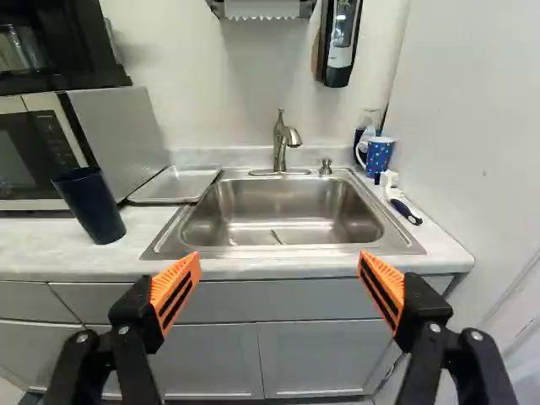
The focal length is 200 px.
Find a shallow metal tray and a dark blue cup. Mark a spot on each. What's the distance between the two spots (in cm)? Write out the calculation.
Shallow metal tray: pixel (174, 185), depth ≈ 76.1 cm
Dark blue cup: pixel (91, 207), depth ≈ 43.4 cm
Difference in the image plane ≈ 9.4 cm
Depth difference = 76.1 - 43.4 = 32.7 cm
Straight-line distance = √(difference in the image plane² + depth difference²) = √(9.4² + 32.7²) = 34.0 cm
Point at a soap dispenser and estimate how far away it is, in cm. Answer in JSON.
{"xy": [340, 43], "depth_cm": 64.5}
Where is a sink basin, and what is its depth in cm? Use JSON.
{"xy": [278, 211], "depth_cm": 87.8}
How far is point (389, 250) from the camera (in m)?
0.457
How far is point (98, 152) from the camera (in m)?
0.518
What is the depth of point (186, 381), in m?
0.690
